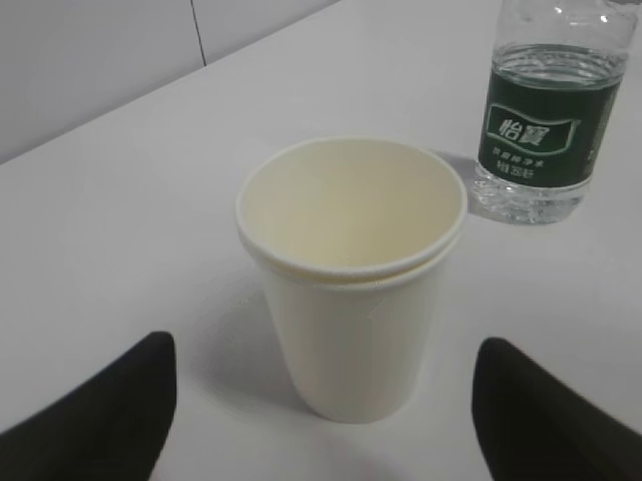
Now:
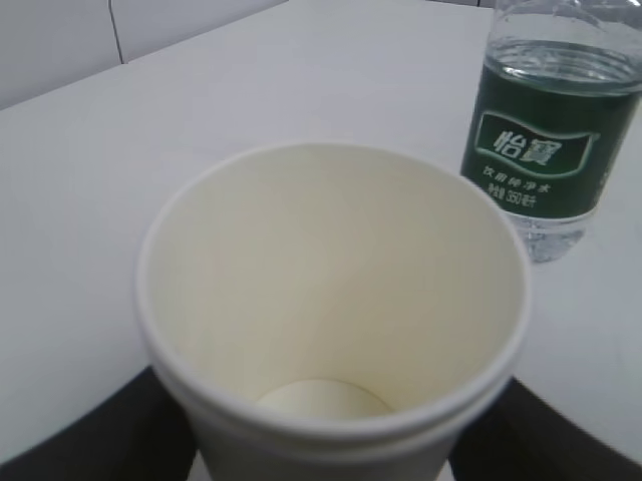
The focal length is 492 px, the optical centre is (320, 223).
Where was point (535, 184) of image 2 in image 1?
[532, 161]
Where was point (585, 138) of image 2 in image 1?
[568, 124]
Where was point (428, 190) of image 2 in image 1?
[417, 165]
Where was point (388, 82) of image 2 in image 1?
[432, 72]
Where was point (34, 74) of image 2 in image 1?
[138, 78]
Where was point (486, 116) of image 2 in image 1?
[492, 108]
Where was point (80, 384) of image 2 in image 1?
[196, 302]
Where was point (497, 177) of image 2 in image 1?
[502, 156]
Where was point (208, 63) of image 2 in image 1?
[275, 61]
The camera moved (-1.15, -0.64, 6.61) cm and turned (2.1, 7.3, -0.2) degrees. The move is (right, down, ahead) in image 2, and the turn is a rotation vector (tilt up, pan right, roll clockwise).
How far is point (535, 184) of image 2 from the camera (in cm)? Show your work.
Match in image 1: (532, 161)
Lens distortion: small
Corrected for the turn = (532, 161) rotated by (-2.1, -7.3, 0.2) degrees = (461, 182)
Shift in x = 461 - 535 = -74 px
Pixels from centre = 461 - 320 = 141 px
Depth = (focal length * move right - pixels from centre * move ahead) / shift = (492 * (-1.15) - 141 * 6.61) / (-74) = (-565.8 - 932.01) / (-74) = -1497.81 / (-74) = 20.2 cm
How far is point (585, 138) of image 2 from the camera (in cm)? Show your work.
Match in image 1: (568, 124)
Lens distortion: small
Corrected for the turn = (568, 124) rotated by (-2.1, -7.3, 0.2) degrees = (493, 148)
Shift in x = 493 - 585 = -92 px
Pixels from centre = 493 - 320 = 173 px
Depth = (focal length * move right - pixels from centre * move ahead) / shift = (492 * (-1.15) - 173 * 6.61) / (-92) = (-565.8 - 1143.53) / (-92) = -1709.33 / (-92) = 18.6 cm
